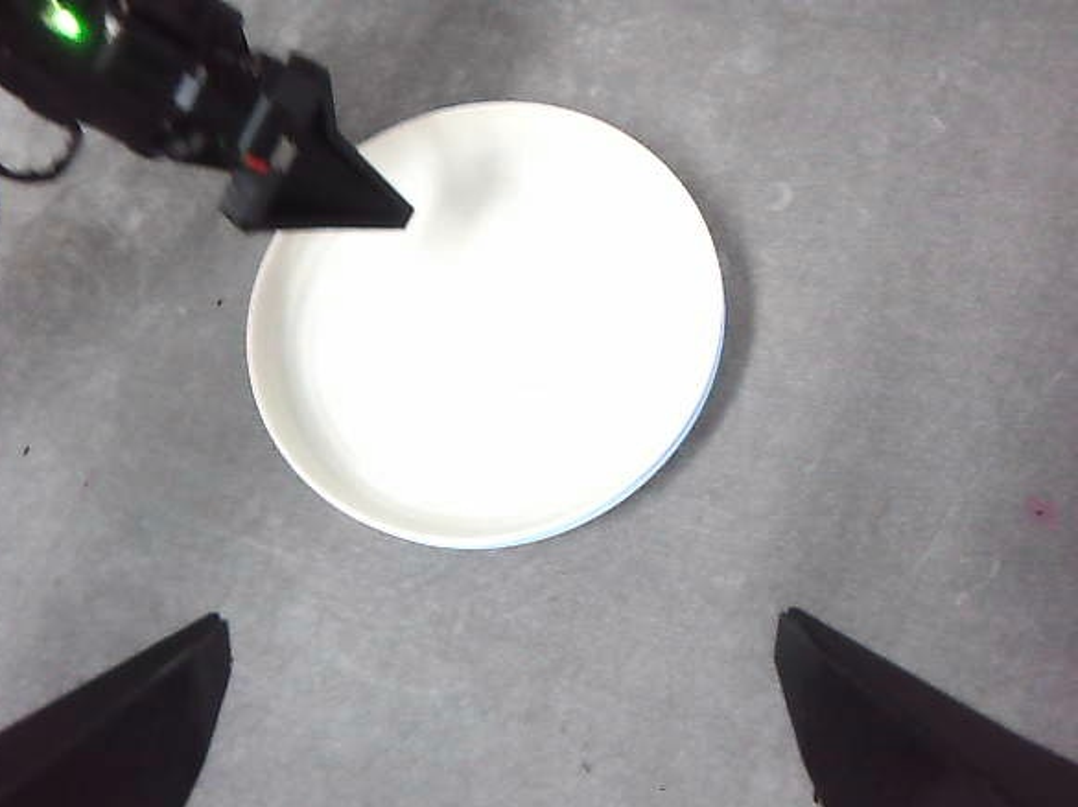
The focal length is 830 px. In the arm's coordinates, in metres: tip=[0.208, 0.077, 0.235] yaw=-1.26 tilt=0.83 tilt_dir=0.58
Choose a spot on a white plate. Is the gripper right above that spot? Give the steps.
White plate: at (474, 376)
Going straight down, the gripper lands at: (656, 742)
Gap right in the picture ≈ -0.067 m
Gap up in the picture ≈ 0.153 m
Picture right, in the arm's axes = (cos(yaw), sin(yaw)) = (cos(-1.26), sin(-1.26)) = (0.306, -0.952)
Picture up, in the arm's axes = (-sin(yaw), cos(yaw)) = (0.952, 0.306)
Move = gap right × picture right + gap up × picture up = -0.067 × (0.306, -0.952) + 0.153 × (0.952, 0.306) = (0.125, 0.111) m
Target = tip + move = (0.208, 0.077) + (0.125, 0.111) = (0.333, 0.188) m
Distance to move = √(0.125² + 0.111²) = 0.167 m
Lined up (within 0.02 m)? 0.167 ≥ 0.02, so no
